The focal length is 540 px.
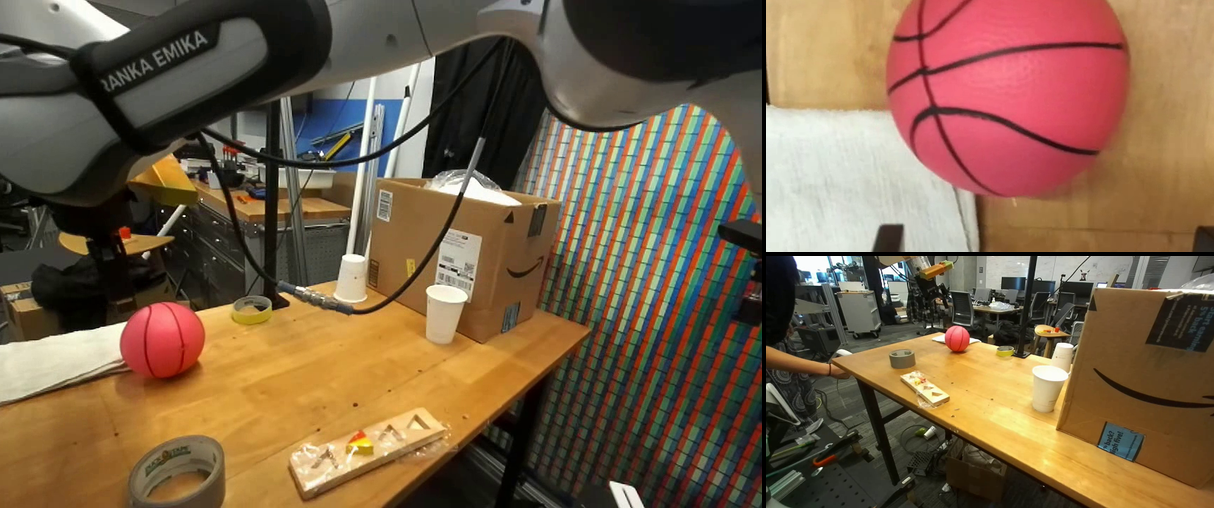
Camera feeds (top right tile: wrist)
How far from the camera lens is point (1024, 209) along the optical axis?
0.34 meters

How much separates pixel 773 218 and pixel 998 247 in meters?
0.17

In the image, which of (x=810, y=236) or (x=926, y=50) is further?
(x=810, y=236)

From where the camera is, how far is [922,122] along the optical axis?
0.768ft

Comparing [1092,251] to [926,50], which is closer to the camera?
[926,50]

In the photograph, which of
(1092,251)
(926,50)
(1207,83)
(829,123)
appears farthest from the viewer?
(829,123)

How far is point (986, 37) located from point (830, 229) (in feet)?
0.69

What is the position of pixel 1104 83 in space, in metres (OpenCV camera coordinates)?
(0.047, -0.018, 0.232)

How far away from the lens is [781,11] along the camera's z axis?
37.2cm

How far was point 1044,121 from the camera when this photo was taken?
8.76 inches

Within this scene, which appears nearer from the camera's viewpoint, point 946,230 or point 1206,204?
point 1206,204

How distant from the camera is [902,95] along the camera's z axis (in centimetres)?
23.9

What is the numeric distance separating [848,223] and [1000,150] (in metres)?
0.17

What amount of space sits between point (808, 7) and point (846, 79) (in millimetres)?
56

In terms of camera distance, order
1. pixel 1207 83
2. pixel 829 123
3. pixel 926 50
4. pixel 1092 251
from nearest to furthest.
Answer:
1. pixel 926 50
2. pixel 1207 83
3. pixel 1092 251
4. pixel 829 123

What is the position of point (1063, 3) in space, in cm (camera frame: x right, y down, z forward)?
(3.0, -4.9, 22.6)

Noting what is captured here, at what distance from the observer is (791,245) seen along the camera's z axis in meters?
0.37

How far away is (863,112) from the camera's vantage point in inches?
13.82

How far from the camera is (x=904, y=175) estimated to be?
34.2 centimetres

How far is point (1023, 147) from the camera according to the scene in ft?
0.74

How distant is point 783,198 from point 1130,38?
0.827 feet

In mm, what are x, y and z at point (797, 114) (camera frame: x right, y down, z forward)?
(-132, -8, 364)

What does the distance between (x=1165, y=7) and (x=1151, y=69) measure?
0.113 feet
